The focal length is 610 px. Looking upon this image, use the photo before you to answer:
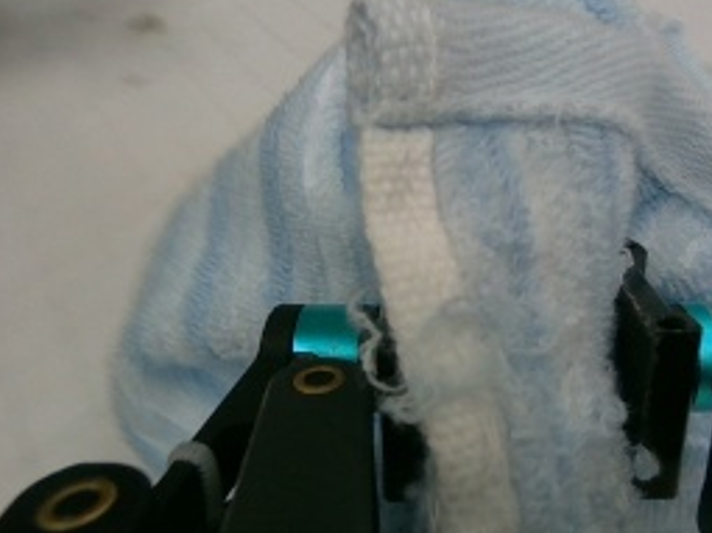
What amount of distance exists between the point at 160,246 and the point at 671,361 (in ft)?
0.645

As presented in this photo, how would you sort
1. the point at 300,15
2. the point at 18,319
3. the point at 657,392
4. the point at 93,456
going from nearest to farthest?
the point at 657,392 → the point at 93,456 → the point at 18,319 → the point at 300,15

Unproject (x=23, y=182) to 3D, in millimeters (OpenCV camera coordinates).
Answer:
(-149, -38, 300)

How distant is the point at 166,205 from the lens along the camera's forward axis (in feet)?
0.866

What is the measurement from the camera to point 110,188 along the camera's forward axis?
0.281m

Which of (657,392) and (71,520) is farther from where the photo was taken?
(657,392)

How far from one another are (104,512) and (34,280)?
0.741 ft

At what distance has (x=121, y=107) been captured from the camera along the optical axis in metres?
0.318

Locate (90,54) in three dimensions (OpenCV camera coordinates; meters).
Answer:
(-0.145, -0.118, 0.359)

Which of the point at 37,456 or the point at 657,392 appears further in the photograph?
the point at 37,456

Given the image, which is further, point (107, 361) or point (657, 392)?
point (107, 361)

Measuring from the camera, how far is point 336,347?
0.084 metres

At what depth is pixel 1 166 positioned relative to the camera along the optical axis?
313 mm

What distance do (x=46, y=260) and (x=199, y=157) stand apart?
0.239 feet

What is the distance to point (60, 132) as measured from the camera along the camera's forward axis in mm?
318

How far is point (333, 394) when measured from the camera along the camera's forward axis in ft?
0.226

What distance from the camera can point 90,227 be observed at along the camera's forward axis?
0.268 meters

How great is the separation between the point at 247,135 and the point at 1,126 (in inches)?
5.61

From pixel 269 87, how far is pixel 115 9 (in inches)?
6.10

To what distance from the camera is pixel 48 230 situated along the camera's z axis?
0.899ft

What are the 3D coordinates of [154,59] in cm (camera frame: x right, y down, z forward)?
(-10.5, -11.0, 33.9)

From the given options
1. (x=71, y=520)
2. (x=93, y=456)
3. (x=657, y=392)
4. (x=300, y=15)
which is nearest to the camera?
(x=71, y=520)

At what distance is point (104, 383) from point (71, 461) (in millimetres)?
26
